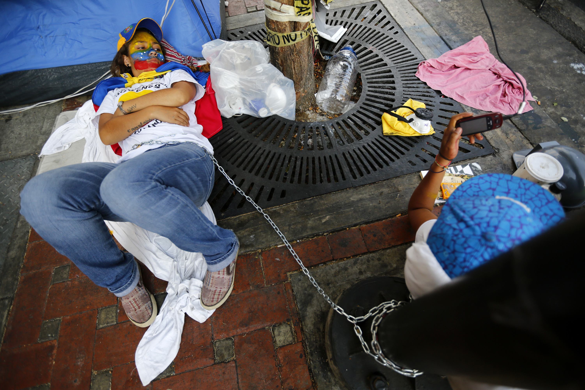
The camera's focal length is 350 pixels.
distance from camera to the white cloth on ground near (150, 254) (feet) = 4.0
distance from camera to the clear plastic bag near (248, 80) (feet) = 4.8
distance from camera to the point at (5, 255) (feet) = 4.3
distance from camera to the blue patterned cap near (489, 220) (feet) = 2.1
